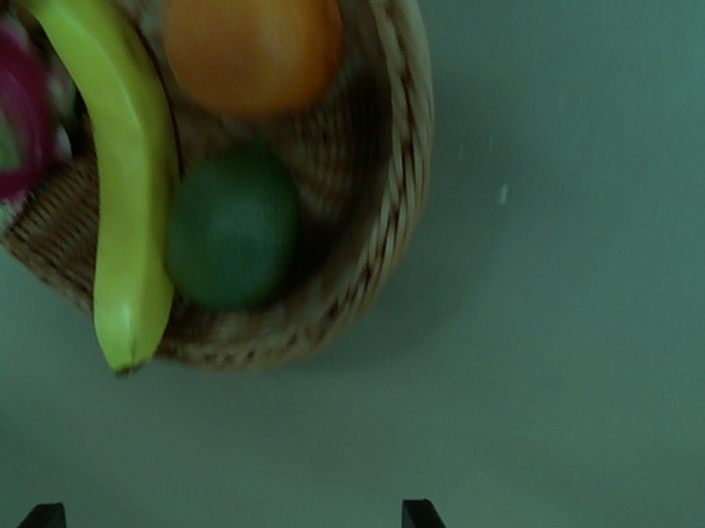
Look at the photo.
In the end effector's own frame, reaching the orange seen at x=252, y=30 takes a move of 0 inches right, 6 inches up and 2 inches forward.
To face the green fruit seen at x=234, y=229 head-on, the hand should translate 0 inches left and 3 inches up.
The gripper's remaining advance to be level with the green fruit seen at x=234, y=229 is 4 inches.
